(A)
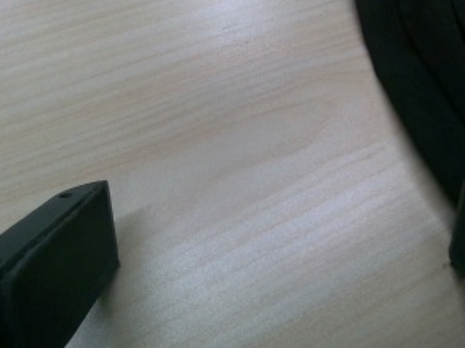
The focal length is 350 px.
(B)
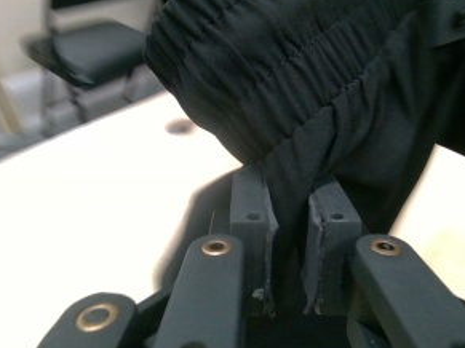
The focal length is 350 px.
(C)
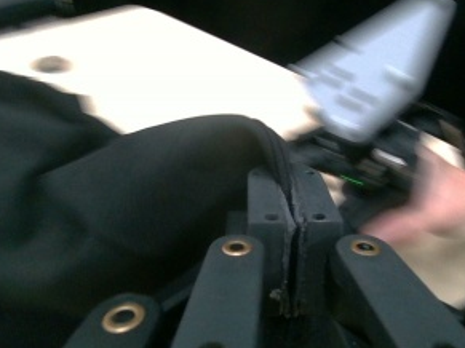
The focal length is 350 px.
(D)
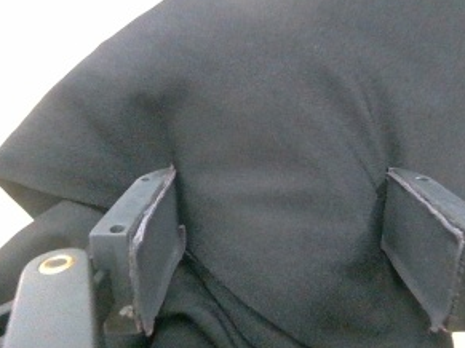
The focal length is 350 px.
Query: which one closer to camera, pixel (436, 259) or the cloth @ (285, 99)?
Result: pixel (436, 259)
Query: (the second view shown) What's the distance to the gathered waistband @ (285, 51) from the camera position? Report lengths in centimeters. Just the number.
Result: 9.2
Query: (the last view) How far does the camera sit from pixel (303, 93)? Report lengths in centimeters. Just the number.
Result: 10.1
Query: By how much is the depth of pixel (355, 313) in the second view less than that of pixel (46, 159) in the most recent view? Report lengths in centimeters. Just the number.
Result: 3.4
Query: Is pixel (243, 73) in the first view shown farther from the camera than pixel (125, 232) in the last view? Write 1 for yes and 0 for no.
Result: 1
